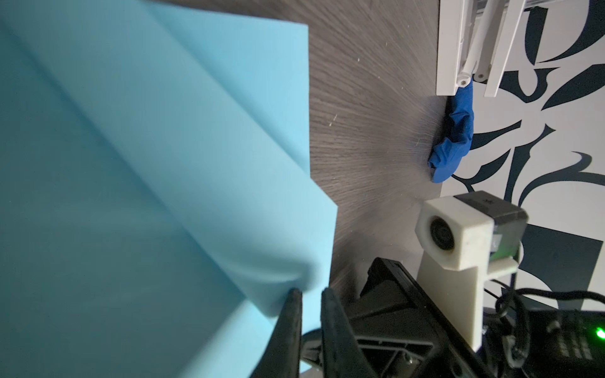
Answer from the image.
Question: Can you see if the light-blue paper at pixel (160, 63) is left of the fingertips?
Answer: Yes.

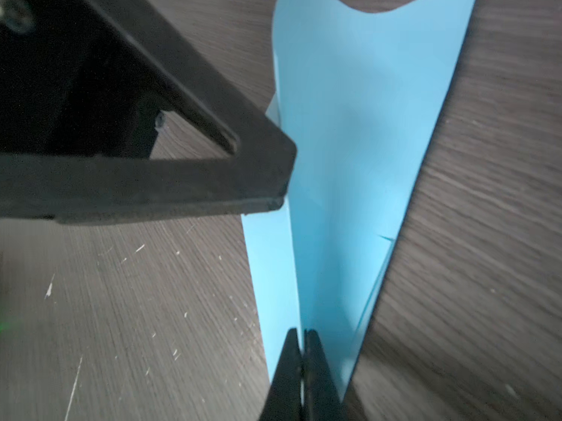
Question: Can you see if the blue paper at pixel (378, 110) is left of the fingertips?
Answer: No.

